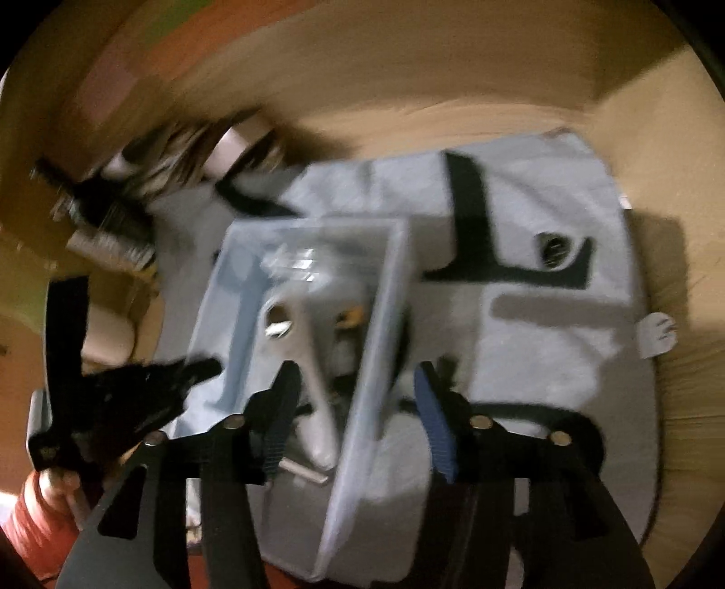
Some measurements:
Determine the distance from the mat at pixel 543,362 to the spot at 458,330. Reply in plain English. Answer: Somewhere around 7.9 centimetres.
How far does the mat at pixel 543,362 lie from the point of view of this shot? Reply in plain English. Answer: The depth is 18.6 centimetres.
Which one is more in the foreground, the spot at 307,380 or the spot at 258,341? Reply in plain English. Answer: That would be the spot at 307,380.
